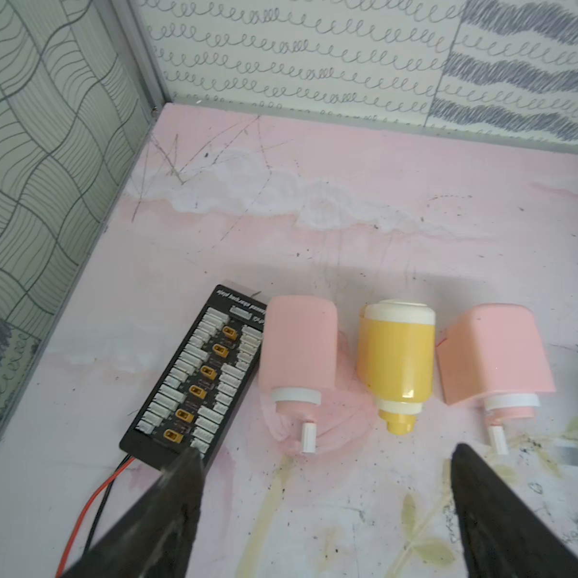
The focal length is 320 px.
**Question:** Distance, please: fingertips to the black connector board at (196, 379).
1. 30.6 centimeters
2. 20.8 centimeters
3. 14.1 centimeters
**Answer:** 2. 20.8 centimeters

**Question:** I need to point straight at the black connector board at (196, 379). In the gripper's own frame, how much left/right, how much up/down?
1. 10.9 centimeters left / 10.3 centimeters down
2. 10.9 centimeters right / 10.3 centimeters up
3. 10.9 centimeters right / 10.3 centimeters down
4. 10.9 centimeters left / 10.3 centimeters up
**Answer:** 1. 10.9 centimeters left / 10.3 centimeters down

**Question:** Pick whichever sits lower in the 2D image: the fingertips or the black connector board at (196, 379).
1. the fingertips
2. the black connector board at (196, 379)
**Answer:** 1. the fingertips

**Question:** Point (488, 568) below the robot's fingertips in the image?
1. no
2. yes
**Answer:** 2. yes

